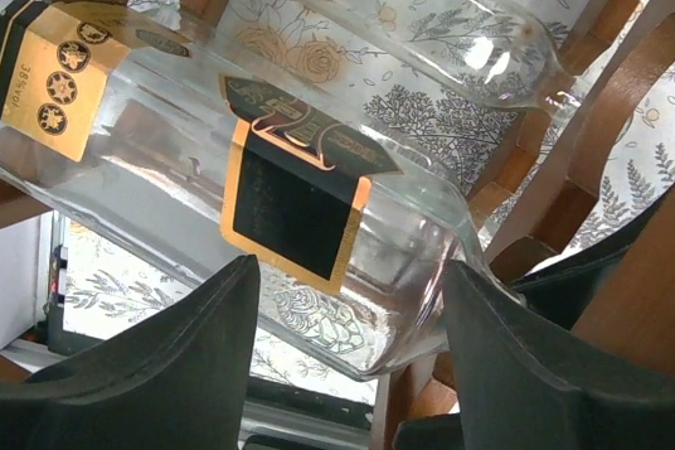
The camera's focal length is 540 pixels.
Is the black-and-gold label located at (67, 34) beyond where the jaws end up after a 40 mm advance along their pointing direction? Yes or no? yes
Horizontally speaking, is the black-and-gold label located at (67, 34) right of the tool tip? Yes or no? no
